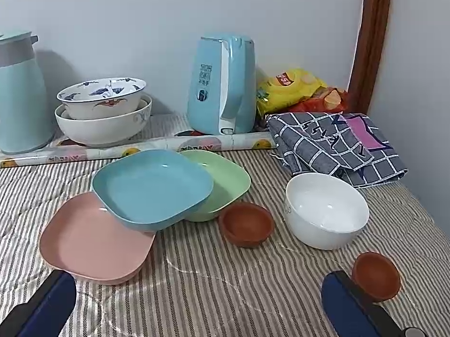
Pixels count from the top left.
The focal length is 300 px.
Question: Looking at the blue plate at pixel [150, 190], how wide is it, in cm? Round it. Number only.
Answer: 13

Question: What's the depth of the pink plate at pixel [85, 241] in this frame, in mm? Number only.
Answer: 358

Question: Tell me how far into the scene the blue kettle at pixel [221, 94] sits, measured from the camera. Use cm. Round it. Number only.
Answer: 53

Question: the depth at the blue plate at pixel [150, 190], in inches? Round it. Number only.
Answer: 16

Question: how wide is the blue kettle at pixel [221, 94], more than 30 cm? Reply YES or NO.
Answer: NO.

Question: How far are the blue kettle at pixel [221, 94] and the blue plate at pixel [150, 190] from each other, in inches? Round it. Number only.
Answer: 10

